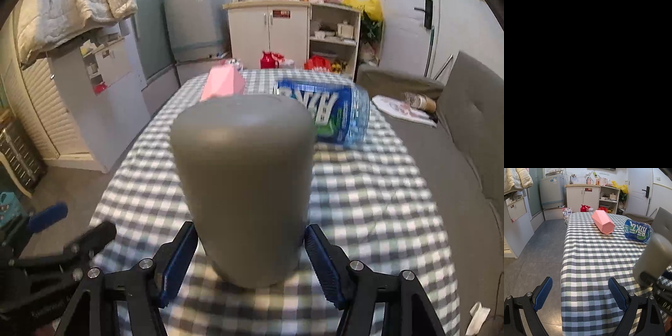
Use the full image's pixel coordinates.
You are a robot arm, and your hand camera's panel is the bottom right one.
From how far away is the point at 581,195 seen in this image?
1.402m

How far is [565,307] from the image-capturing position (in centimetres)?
10.6

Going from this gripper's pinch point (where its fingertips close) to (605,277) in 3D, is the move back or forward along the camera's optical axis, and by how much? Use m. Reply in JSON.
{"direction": "forward", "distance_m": 0.028}

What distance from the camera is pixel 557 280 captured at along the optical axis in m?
0.653

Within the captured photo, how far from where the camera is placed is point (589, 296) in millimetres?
125

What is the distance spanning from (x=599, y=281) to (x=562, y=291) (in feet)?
0.246

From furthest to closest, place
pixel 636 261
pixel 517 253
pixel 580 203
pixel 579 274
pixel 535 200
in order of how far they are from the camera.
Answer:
pixel 580 203 → pixel 535 200 → pixel 517 253 → pixel 636 261 → pixel 579 274

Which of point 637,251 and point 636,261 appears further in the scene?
point 637,251

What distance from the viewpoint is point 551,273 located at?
27.46 inches

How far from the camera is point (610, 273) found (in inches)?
6.36

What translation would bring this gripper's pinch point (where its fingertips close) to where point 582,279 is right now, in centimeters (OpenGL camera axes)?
(0.2, -1.1, -2.1)

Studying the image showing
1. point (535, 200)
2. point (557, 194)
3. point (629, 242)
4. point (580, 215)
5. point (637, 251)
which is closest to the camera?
point (637, 251)

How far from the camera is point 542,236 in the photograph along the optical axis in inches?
44.63

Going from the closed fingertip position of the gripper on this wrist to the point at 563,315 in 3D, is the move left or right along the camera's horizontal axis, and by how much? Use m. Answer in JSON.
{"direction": "left", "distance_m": 0.025}

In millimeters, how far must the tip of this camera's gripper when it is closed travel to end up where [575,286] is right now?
26

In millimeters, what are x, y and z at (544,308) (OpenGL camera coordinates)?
(-341, -454, -446)

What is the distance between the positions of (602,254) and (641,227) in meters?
0.179

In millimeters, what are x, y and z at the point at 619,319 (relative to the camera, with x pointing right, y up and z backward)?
(59, -115, -93)

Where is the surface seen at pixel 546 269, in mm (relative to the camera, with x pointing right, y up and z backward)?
(-425, -176, -721)

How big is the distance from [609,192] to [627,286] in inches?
85.61

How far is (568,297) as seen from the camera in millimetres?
119

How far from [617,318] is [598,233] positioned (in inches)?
9.96

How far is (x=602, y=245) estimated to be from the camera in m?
0.225

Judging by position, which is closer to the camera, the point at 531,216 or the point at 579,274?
the point at 579,274

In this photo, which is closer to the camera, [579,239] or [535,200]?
[579,239]

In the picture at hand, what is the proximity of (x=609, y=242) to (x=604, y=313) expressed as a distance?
19.0 cm
